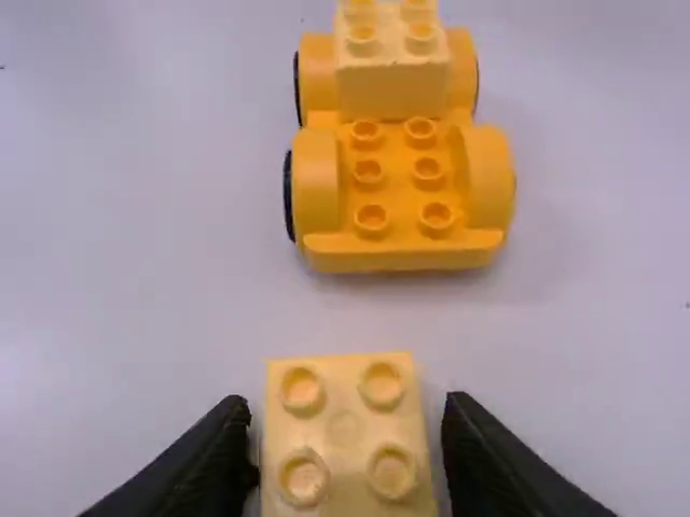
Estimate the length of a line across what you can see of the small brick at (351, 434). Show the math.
Actual span ≈ 3.2 cm
Edge pixels: (262, 434), (426, 434)
Apparent span = 426 - 262 = 164 px
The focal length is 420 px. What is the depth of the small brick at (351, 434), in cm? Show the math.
Distance = focal length · actual span / apparent span = 420 · 3.2 / 164 = 8.2 cm
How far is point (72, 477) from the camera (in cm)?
9.7
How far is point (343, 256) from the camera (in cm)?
10.6
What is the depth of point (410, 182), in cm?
11.5
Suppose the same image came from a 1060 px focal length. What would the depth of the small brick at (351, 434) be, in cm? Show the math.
Distance = focal length · actual span / apparent span = 1060 · 3.2 / 164 = 20.7 cm
